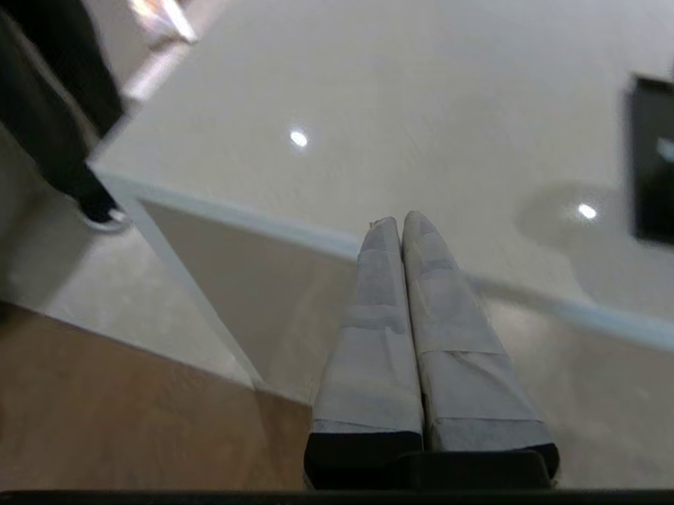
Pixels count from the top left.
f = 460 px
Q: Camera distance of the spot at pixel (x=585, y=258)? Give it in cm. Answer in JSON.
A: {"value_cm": 42.9}
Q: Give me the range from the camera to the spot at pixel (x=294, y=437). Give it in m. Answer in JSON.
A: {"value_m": 1.124}
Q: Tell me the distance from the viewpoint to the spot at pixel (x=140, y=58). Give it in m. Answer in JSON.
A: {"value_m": 1.925}
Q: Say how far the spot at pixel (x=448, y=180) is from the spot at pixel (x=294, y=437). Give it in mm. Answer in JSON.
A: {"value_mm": 863}
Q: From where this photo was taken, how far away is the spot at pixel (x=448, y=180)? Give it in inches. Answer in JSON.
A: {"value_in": 19.0}
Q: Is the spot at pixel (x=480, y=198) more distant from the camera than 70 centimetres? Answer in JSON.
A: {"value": false}
